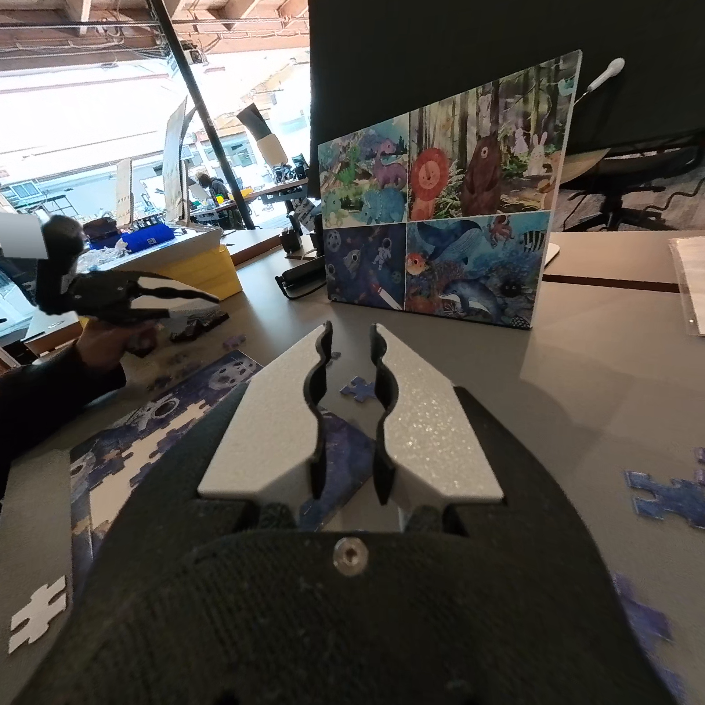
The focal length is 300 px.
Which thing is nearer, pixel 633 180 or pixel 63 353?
pixel 63 353

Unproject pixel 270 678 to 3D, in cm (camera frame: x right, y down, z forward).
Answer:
(-1.1, 4.2, 3.8)

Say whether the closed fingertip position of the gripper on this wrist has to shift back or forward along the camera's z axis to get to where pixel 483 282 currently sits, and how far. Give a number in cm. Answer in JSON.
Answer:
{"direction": "forward", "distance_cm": 16.7}

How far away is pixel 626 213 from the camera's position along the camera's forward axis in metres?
1.698

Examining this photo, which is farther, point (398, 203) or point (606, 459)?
point (398, 203)

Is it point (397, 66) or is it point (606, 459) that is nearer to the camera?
point (606, 459)

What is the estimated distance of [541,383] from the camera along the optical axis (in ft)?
0.807

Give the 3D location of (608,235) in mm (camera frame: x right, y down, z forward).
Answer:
(371, -170, 429)

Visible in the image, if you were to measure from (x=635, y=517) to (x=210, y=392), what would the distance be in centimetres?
38.7

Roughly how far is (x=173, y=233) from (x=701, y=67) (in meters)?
2.286

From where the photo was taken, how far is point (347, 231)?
0.425 meters

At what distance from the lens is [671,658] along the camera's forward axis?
0.388 ft

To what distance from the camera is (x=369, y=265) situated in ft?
1.365

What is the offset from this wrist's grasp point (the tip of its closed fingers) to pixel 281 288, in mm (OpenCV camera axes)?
(-133, -106, 403)

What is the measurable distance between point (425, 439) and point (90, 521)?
31.8 centimetres

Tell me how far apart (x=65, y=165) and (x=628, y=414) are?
23.468ft

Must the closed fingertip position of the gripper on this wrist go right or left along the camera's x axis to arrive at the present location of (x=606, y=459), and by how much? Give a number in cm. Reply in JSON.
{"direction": "right", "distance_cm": 15.9}

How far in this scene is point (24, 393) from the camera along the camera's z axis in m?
0.372

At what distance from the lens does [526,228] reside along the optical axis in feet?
0.911

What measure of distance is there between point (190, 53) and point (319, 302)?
7005mm

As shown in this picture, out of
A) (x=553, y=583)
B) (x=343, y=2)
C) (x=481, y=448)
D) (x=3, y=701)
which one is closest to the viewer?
(x=553, y=583)

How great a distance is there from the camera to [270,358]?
1.288 ft

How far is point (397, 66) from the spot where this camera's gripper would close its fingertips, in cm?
38.4

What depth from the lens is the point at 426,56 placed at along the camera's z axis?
327 mm

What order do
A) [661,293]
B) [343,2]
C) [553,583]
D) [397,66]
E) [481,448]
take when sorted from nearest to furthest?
[553,583], [481,448], [661,293], [397,66], [343,2]

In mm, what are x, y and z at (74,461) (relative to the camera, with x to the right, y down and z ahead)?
(-301, 117, 320)

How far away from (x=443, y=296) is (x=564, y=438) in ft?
0.658
